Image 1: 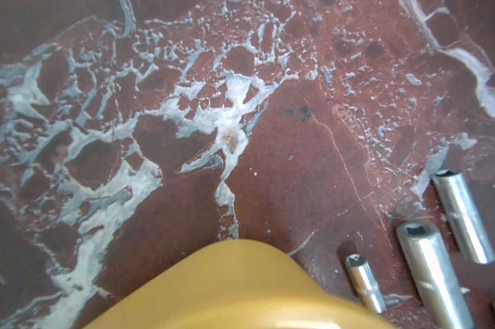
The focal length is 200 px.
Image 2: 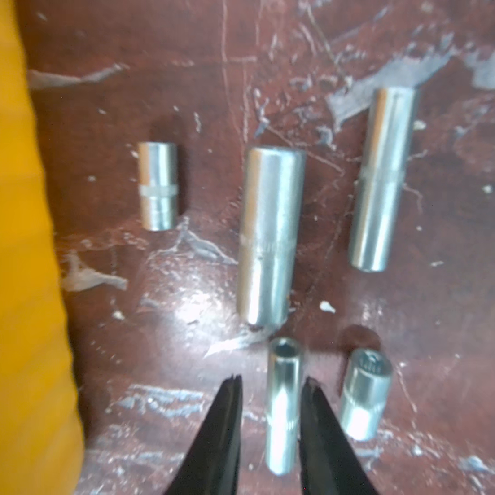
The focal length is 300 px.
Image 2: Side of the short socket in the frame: right.
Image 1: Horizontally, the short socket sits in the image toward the right.
